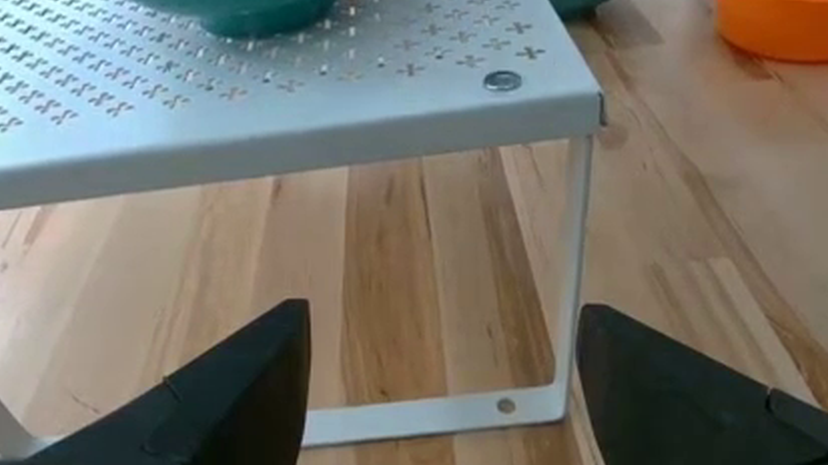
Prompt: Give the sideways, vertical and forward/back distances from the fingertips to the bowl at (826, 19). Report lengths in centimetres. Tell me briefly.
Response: Should be 23.9 centimeters right, 4.0 centimeters up and 29.9 centimeters forward.

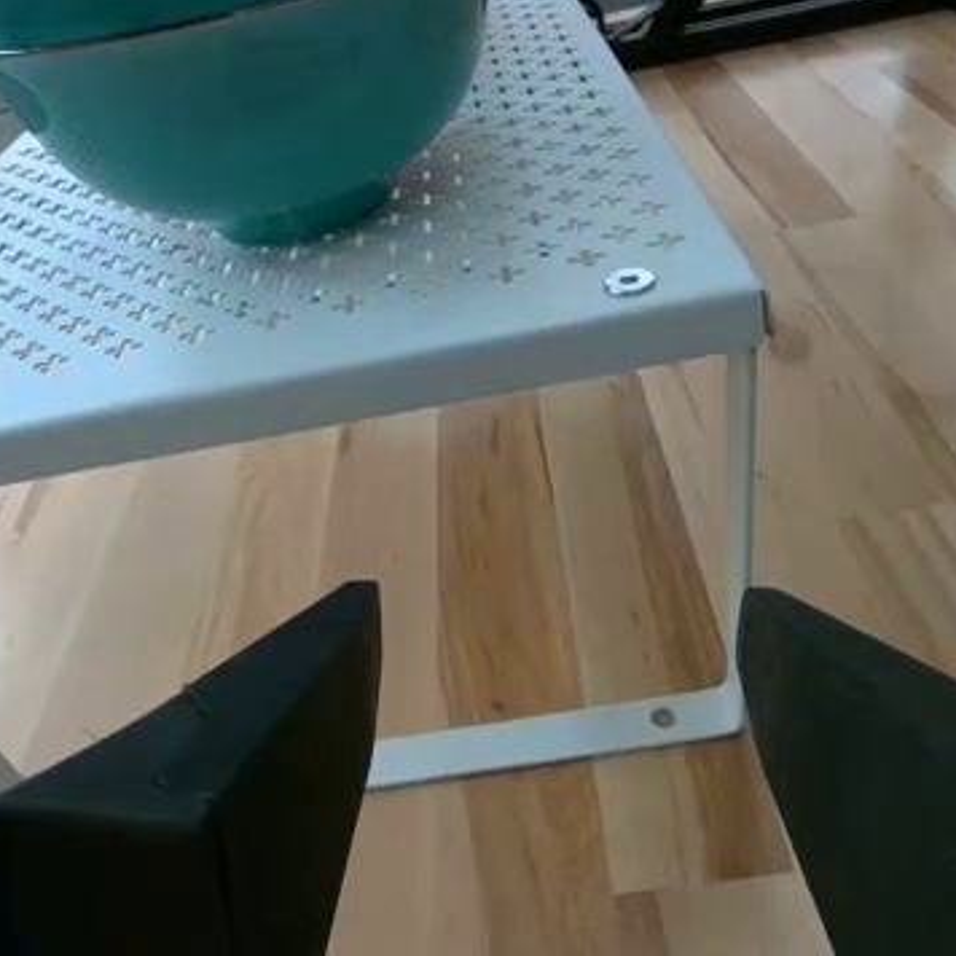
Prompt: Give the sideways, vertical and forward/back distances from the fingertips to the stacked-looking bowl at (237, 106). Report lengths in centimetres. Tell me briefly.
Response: Should be 5.7 centimeters left, 6.5 centimeters up and 7.1 centimeters forward.

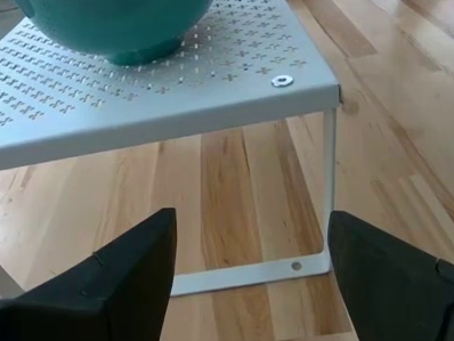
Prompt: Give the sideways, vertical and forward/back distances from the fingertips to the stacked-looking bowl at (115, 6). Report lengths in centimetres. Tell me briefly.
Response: Should be 5.7 centimeters left, 6.5 centimeters up and 7.1 centimeters forward.

